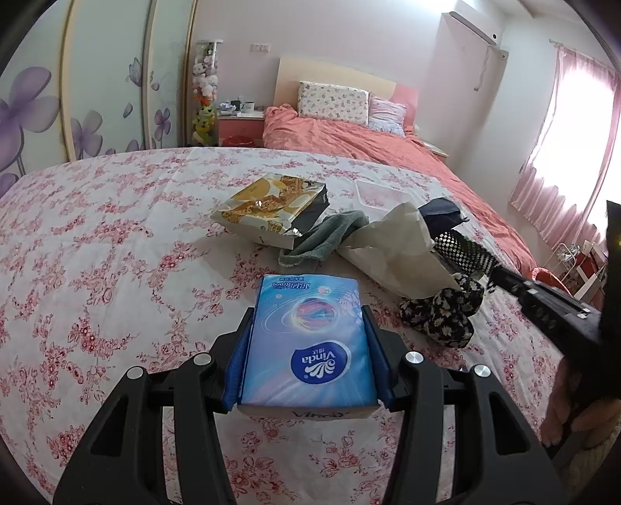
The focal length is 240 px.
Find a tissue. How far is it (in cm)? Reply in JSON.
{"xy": [309, 362], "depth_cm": 8.4}
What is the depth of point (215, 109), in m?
1.778
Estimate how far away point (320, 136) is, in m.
1.454
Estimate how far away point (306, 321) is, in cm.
10.0
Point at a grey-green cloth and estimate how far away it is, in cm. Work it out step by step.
Location: (324, 239)
Edge pixels: (311, 228), (330, 254)
Apparent size = sqrt((330 - 311)^2 + (254 - 228)^2) = 32 px
Actual size ≈ 2.6 cm
Distance from the camera = focal length * actual size / apparent size = 240 * 2.6 / 32 = 19.5 cm
